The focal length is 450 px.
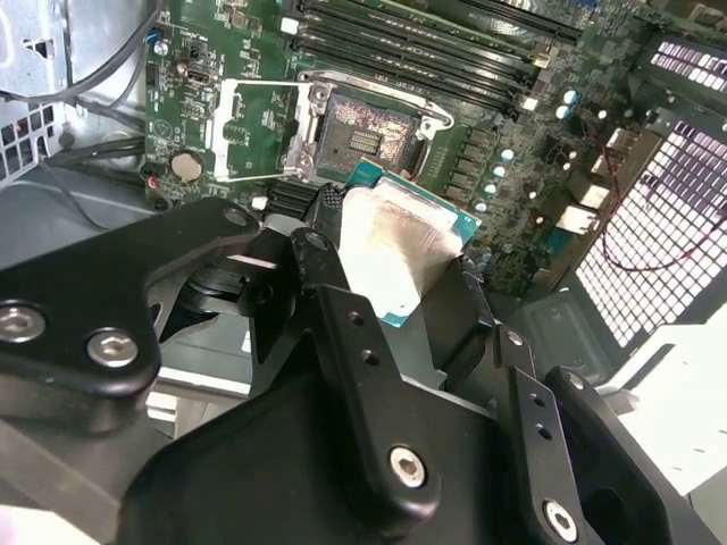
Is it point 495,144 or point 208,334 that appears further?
point 495,144

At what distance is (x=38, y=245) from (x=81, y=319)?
26.2 centimetres

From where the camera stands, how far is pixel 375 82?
0.908 feet

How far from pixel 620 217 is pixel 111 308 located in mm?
294

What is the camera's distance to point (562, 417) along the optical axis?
0.105 metres

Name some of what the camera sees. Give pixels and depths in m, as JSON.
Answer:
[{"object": "chip", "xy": [399, 251], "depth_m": 0.148}, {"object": "cover", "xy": [256, 130], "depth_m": 0.298}, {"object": "bare socket", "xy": [365, 136], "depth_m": 0.294}]

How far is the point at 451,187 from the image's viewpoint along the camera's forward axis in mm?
312

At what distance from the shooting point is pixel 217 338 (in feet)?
0.827

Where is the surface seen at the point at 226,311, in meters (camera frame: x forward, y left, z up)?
(0.103, 0.031, -0.009)

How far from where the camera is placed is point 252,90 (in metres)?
0.283

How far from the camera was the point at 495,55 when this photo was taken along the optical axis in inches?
10.45

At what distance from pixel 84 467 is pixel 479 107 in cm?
28.6

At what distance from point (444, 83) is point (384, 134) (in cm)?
4.8

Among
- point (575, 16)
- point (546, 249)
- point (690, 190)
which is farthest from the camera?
point (546, 249)

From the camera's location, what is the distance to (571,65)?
0.269 metres

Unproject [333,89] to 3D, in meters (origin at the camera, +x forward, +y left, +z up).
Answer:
(0.277, 0.017, 0.112)

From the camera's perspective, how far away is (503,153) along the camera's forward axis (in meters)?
0.294

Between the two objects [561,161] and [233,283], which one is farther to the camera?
[561,161]
